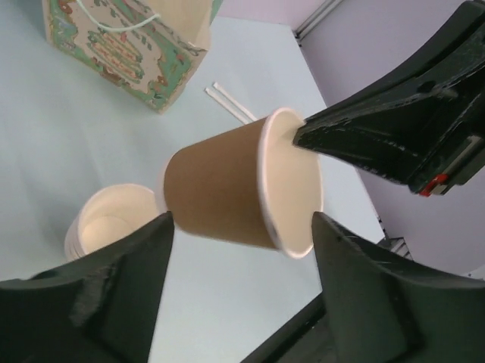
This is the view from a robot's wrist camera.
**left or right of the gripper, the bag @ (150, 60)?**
Left.

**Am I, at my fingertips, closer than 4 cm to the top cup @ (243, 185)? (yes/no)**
Yes.

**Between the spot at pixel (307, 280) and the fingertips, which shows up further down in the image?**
The spot at pixel (307, 280).

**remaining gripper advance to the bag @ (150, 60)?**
~311 mm.

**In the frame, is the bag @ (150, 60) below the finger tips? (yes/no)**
No.

